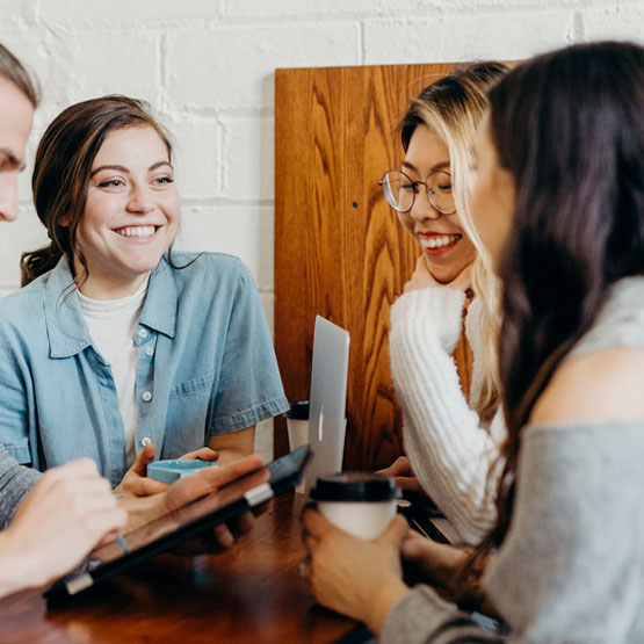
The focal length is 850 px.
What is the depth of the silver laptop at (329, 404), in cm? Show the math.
Opposite edges: (318, 315), (307, 492)
Real size ≈ 22.6 cm
Apparent size = √((318 − 307)² + (492 − 315)²) = 177 px
Depth = focal length × real size / apparent size = 850 × 22.6 / 177 = 108.5 cm
